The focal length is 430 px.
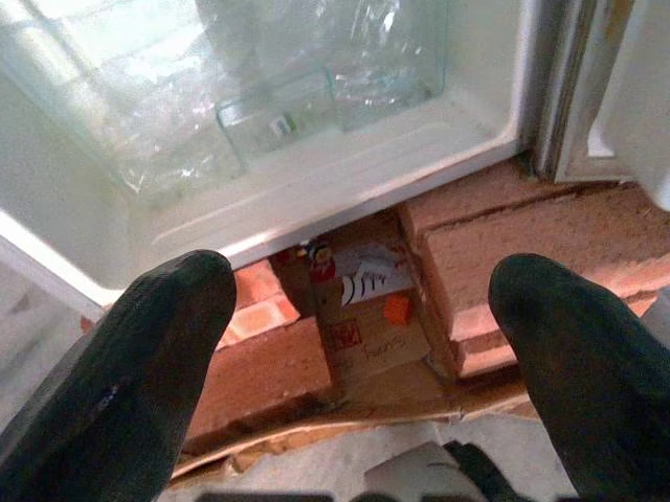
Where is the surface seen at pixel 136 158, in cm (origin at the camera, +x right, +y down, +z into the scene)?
(-19.2, -8.7, 40.0)

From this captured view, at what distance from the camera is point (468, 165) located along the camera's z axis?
39.1 centimetres

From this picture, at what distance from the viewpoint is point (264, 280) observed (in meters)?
0.45

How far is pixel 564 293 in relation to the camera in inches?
2.94

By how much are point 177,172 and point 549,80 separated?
332 mm

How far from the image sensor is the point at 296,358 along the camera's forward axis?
0.50m

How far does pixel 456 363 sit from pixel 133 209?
0.36m

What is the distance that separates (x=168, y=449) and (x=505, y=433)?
1.553 ft

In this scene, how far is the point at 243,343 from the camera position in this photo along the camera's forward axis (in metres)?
0.52

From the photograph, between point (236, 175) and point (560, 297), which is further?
point (236, 175)

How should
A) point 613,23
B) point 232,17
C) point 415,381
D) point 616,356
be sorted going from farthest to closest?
point 415,381 > point 232,17 > point 613,23 > point 616,356

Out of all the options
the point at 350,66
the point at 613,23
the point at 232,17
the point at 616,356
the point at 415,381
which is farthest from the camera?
the point at 415,381

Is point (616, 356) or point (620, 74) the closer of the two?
point (616, 356)

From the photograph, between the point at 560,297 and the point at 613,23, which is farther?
the point at 613,23

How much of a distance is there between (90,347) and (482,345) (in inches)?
15.00

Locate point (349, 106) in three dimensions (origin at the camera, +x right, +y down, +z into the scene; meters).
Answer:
(0.009, -0.141, 0.416)

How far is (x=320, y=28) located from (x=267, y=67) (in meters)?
0.06

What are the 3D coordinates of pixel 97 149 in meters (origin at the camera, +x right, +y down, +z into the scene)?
(-0.225, -0.095, 0.394)

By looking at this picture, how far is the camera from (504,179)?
1.343ft

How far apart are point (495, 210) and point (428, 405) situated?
216 mm

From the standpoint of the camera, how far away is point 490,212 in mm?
401

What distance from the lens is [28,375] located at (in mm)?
647

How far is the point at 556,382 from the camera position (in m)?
0.08
